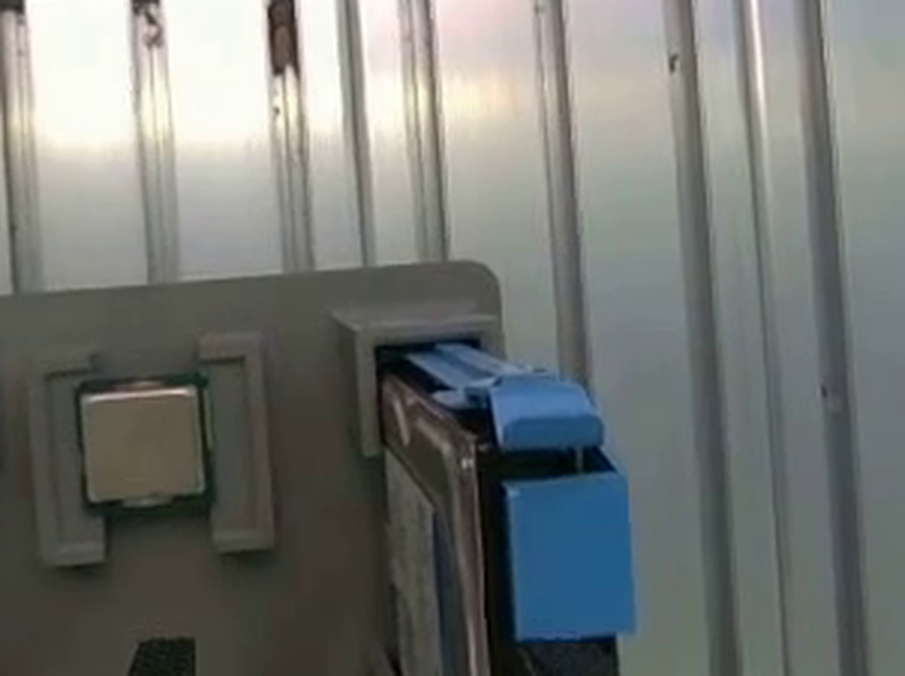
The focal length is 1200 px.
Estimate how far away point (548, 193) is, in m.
0.357
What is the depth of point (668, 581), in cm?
35.6
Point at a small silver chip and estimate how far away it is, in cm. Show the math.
Pixel: (142, 428)
Edge pixels: (138, 381), (147, 504)
Size in the image = sqrt((147 - 138)^2 + (504 - 381)^2) = 123 px
Physical size: about 3.4 cm
Depth = focal length * physical size / size in the image = 1200 * 3.4 / 123 = 33.2 cm
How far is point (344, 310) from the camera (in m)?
0.345
